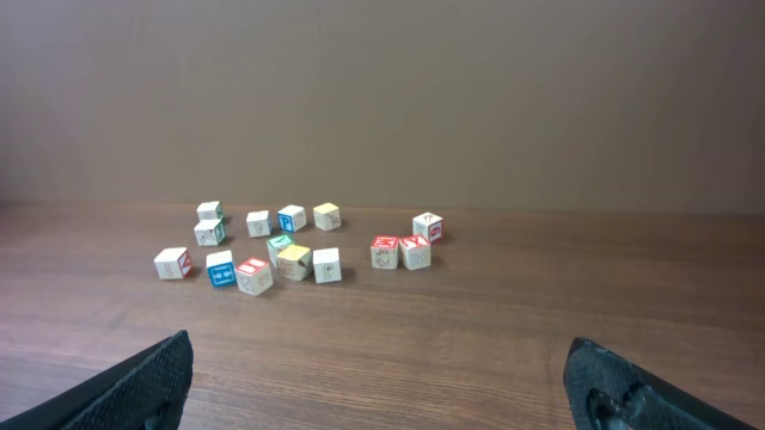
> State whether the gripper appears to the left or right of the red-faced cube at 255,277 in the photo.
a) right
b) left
a) right
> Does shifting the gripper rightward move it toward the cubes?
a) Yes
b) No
b) No
